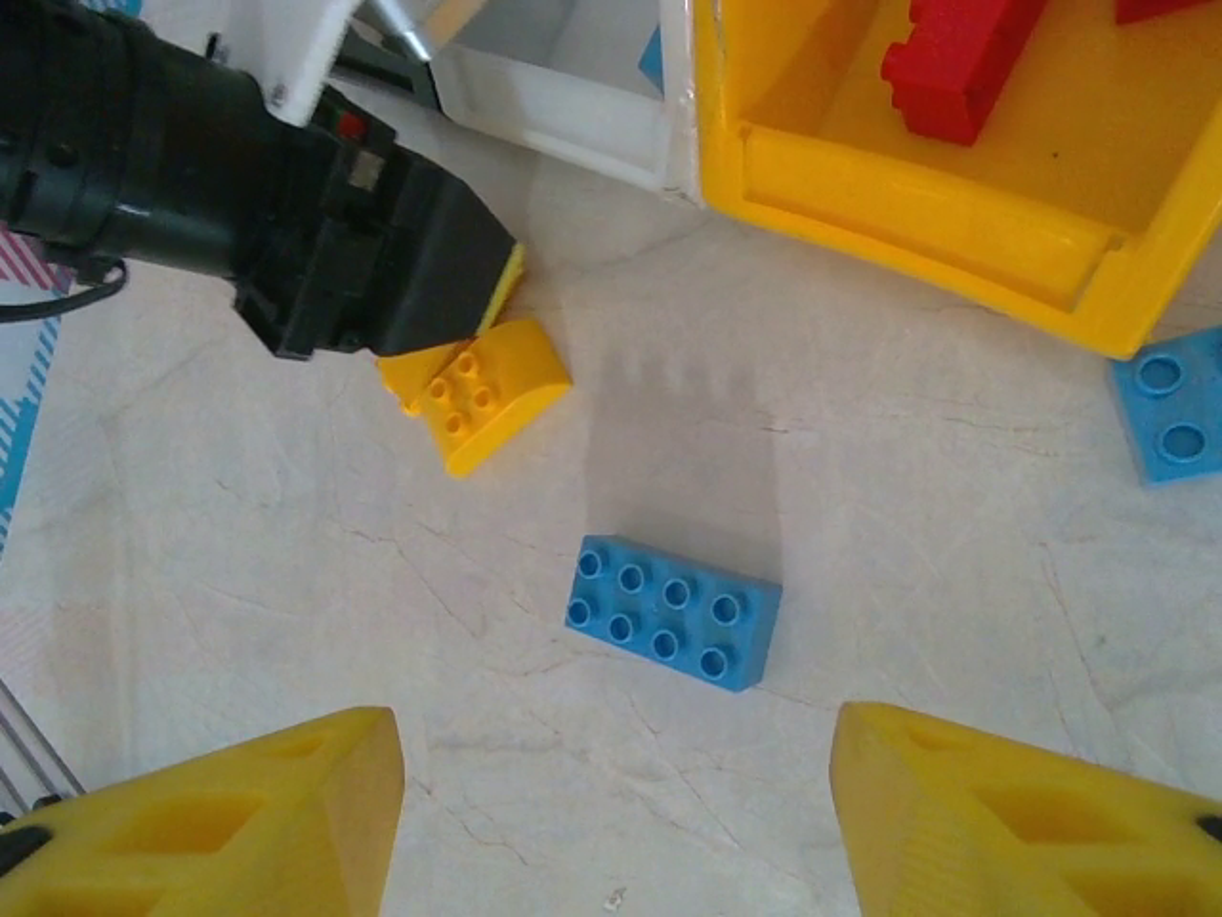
**Question:** If the image were flipped left-to-right, on which side of the blue lego at x=673, y=610 would the yellow studded lego at x=474, y=392 be, left or right?
**Answer:** right

**Question:** To centre the yellow container at x=917, y=211 in the frame, would a left or right pan of the camera help?
**Answer:** right

**Question:** Were the wrist camera rolled upside down about its lens axis, would the blue lego at x=673, y=610 show up to the left or right of the yellow studded lego at x=474, y=392?
**Answer:** left

